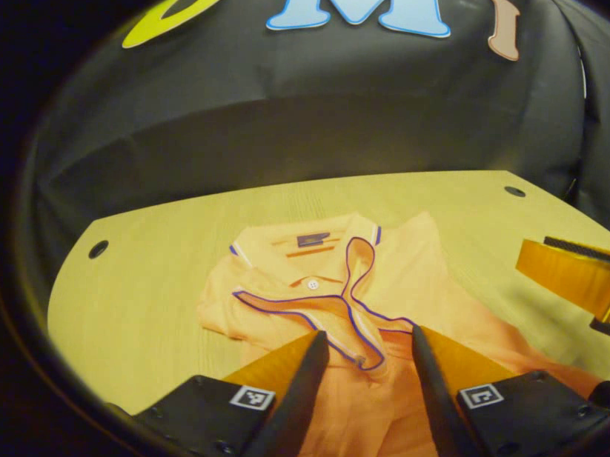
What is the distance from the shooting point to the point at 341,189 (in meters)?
0.434

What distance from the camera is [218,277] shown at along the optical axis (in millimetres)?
249

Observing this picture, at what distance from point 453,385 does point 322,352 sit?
0.261 ft

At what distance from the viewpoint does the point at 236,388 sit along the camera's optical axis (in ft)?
0.232

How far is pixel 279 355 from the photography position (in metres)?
0.111

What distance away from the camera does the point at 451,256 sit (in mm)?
245

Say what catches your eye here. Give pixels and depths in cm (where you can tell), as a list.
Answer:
- bench [141,289]
- shirt [408,289]: 19.9 cm

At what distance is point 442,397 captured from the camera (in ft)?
0.183

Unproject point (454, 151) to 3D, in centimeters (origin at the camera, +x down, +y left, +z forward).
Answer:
(-22.2, -35.4, 46.7)

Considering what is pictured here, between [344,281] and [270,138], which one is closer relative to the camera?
[344,281]

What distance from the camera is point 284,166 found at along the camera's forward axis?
18.71 inches

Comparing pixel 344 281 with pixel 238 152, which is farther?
pixel 238 152

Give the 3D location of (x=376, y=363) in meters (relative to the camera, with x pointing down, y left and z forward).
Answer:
(0.106, -0.042, 0.133)

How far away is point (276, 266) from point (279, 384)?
0.594ft

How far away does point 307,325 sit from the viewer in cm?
17.6

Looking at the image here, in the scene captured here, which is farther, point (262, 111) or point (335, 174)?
point (335, 174)

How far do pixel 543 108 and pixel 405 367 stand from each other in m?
0.832

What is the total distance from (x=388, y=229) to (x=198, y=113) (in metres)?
0.440
